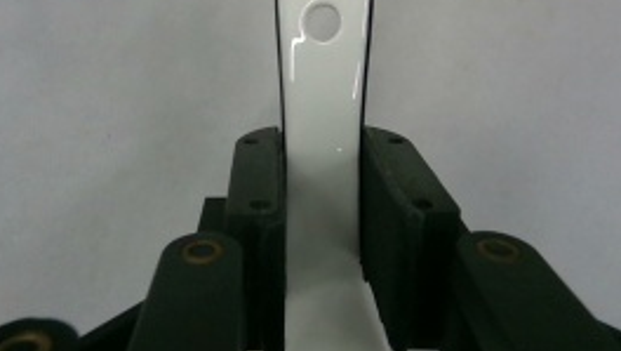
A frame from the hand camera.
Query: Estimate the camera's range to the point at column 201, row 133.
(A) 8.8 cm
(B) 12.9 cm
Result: B
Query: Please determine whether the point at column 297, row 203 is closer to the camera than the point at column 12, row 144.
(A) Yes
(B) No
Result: A
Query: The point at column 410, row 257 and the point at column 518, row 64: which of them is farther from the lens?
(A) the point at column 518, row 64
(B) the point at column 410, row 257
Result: A
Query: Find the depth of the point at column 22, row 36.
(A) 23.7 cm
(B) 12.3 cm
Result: B
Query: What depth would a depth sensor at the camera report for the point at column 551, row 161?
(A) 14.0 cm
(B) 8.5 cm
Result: A
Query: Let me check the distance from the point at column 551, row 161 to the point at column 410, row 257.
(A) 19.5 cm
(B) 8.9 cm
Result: B
